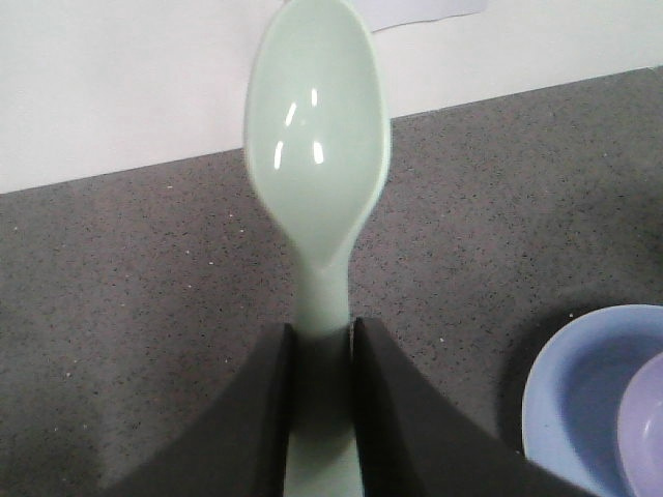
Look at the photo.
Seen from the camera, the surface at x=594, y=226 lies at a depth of 0.473 m.
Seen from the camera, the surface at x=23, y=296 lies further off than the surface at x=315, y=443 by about 0.320 m.
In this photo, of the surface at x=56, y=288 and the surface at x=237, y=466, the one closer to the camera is the surface at x=237, y=466.
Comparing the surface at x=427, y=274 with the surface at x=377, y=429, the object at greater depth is the surface at x=427, y=274.
